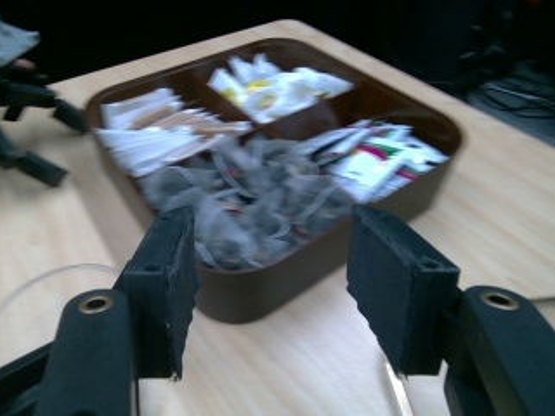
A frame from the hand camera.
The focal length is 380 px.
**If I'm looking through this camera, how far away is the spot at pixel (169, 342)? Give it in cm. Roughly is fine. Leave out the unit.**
7

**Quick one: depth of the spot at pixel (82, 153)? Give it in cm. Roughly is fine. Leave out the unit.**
37

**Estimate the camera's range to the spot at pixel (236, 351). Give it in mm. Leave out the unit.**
244

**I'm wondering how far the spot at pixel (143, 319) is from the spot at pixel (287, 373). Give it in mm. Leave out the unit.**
189

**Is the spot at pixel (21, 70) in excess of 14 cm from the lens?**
Yes.

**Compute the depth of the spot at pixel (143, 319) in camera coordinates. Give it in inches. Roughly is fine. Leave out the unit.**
3

